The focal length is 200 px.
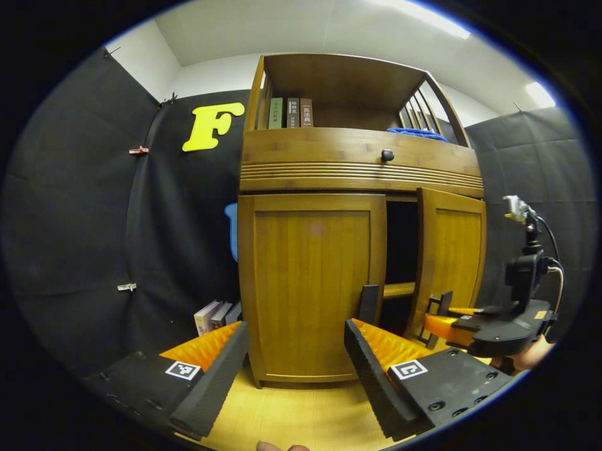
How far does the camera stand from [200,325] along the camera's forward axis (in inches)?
18.67

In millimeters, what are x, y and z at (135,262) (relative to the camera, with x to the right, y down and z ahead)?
(-753, 186, 668)

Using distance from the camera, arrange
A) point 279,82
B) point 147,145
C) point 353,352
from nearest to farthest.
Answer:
point 353,352, point 279,82, point 147,145

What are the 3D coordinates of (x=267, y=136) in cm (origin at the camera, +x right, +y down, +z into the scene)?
(-6.8, -21.0, 37.3)

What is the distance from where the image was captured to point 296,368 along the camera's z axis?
14.46 inches

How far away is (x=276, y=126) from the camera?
0.580 m

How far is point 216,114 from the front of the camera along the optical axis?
2.594ft

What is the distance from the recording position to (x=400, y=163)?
1.187ft

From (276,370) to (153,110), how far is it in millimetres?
1409

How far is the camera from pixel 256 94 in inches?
16.40

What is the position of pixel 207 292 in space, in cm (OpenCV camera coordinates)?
(-39.4, 32.2, 74.4)

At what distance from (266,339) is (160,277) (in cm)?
65.7

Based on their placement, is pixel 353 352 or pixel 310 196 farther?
pixel 310 196

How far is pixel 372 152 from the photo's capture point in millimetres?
367

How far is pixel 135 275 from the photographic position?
66.0 centimetres

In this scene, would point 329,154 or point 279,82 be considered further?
point 279,82

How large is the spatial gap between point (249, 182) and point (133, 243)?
0.748 metres

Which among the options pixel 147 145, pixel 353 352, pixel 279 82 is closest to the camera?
pixel 353 352

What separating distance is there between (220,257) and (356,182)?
633mm

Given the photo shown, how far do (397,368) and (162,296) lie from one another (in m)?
0.980

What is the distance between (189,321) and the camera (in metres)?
0.729

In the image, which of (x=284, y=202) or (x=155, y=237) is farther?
(x=155, y=237)

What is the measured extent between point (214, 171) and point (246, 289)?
632 mm
